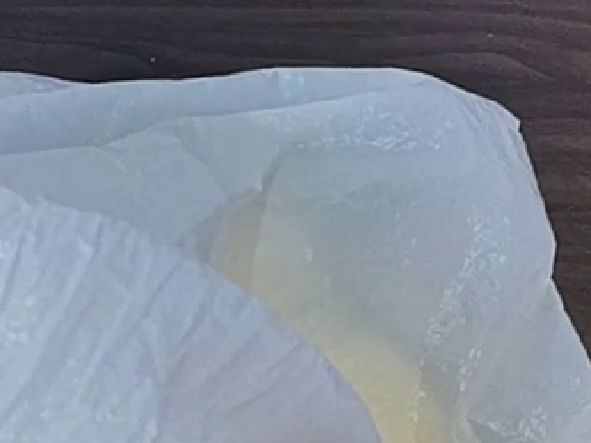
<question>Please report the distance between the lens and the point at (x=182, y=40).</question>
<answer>around 32.2 cm</answer>
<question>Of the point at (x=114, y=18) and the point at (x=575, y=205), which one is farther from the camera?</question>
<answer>the point at (x=114, y=18)</answer>
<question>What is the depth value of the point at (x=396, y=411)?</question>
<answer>around 18.0 cm</answer>
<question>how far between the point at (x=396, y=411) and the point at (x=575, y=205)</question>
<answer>around 11.8 cm</answer>
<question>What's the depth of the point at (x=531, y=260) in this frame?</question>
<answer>around 16.7 cm</answer>
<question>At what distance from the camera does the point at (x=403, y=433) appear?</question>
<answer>around 17.8 cm</answer>
